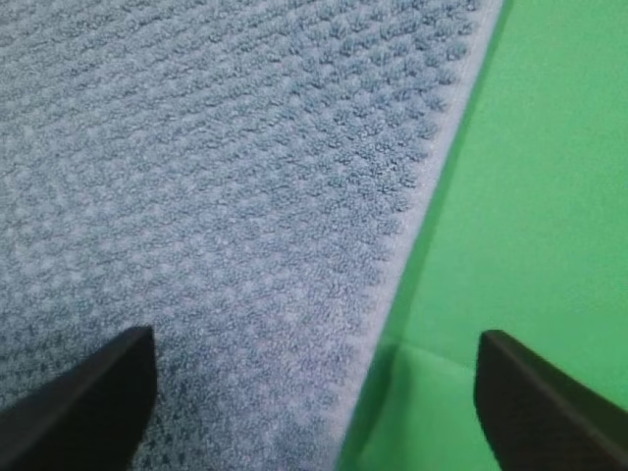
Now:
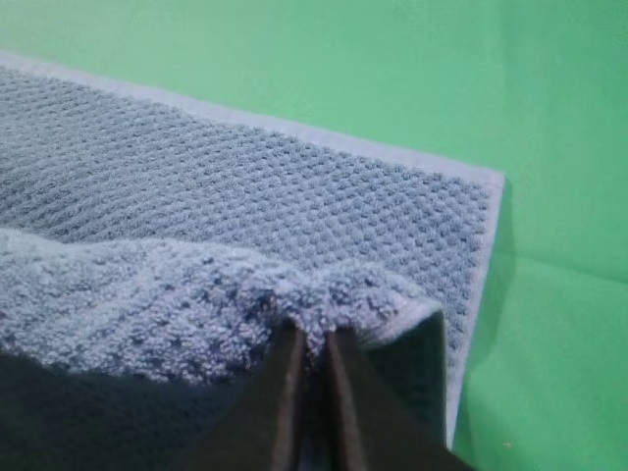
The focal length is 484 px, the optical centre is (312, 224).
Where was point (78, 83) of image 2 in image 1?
out of view
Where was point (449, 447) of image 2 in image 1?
on the gripper
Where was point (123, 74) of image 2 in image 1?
out of view
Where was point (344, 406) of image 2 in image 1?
on the gripper
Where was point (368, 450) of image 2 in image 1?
on the gripper
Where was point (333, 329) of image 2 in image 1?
moved
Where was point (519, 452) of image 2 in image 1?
out of view
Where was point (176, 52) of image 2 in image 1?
out of view
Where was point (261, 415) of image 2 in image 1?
on the gripper
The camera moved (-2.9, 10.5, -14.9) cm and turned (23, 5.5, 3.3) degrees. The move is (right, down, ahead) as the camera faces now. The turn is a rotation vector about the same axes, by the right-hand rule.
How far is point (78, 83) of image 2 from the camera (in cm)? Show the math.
Match in image 1: out of view, so can't triangulate
Depth by eye ≈ 30.6 cm
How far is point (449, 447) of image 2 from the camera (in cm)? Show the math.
Match in image 1: it moves with the camera, so can't triangulate
Depth by eye ≈ 7.2 cm
